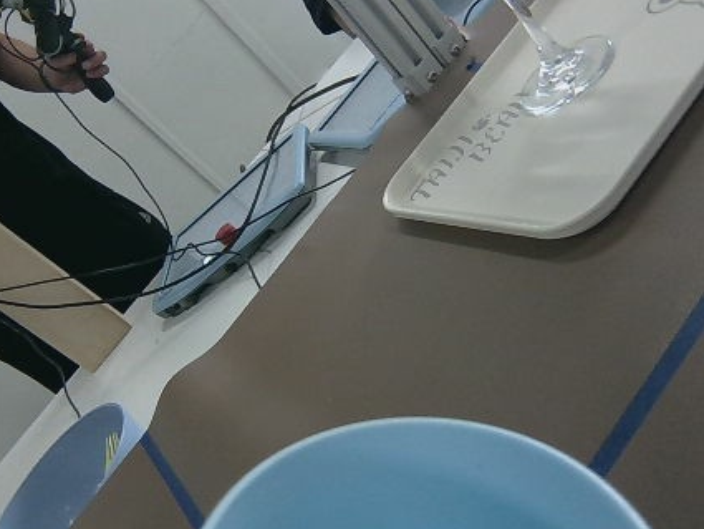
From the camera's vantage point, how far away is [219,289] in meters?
1.027

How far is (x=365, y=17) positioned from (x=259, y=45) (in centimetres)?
205.1

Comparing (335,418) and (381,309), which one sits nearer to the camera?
(335,418)

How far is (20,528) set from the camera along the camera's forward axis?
733 mm

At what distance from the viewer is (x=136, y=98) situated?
2.437 m

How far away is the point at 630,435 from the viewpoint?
0.293 m

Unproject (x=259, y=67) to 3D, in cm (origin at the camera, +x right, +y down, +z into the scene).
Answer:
(-31.0, -66.0, 260.1)

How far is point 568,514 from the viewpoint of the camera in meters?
0.165

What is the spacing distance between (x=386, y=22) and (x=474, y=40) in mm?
81

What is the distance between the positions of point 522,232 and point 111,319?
0.888m

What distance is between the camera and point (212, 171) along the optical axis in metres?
2.575

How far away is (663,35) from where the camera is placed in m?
0.466

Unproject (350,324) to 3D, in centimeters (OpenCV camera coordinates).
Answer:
(-0.1, 3.9, 50.4)

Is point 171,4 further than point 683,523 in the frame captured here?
Yes

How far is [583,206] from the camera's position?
0.406 meters

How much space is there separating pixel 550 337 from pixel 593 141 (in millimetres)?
140

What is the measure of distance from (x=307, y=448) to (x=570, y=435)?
168 millimetres

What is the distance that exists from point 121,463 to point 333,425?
0.253 meters

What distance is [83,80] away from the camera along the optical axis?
52.35 inches

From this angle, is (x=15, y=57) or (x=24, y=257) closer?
(x=24, y=257)

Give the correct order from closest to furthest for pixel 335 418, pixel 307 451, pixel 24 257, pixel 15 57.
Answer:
pixel 307 451 → pixel 335 418 → pixel 24 257 → pixel 15 57

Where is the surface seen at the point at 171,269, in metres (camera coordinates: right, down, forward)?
(-0.267, 0.007, 1.144)

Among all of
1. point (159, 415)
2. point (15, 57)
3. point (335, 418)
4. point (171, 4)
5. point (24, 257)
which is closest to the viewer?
point (335, 418)
